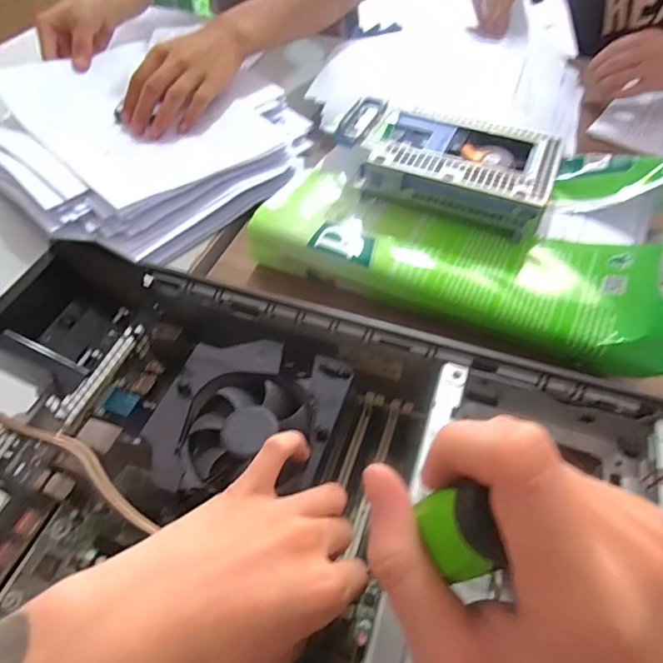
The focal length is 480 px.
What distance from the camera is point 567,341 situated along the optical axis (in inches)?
14.36

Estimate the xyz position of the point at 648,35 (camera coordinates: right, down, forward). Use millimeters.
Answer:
(414, -387, 629)

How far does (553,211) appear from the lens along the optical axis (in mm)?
447

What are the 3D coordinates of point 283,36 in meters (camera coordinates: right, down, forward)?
(-0.062, -0.384, 0.626)

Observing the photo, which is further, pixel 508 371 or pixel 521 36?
pixel 521 36

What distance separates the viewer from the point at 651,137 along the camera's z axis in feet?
2.076

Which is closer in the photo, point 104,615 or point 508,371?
point 104,615

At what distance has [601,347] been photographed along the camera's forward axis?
1.169 ft

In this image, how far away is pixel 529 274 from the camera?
399 millimetres

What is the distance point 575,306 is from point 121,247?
41.9cm

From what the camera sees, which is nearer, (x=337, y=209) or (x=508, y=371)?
(x=508, y=371)

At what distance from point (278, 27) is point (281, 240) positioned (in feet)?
1.154

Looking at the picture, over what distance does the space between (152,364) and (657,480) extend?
0.356 meters

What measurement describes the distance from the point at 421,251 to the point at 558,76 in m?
0.449

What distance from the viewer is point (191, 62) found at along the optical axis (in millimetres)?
545

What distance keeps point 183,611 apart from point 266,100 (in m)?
0.574

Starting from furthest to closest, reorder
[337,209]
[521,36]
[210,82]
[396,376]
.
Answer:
[521,36] → [210,82] → [337,209] → [396,376]

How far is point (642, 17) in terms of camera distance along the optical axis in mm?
808

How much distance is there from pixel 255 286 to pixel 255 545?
0.319 meters

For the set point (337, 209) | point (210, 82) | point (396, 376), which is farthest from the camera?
point (210, 82)

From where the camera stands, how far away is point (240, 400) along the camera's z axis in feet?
1.041

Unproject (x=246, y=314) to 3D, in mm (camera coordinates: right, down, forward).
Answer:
(-60, -12, 342)

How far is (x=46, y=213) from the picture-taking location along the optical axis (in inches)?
18.47
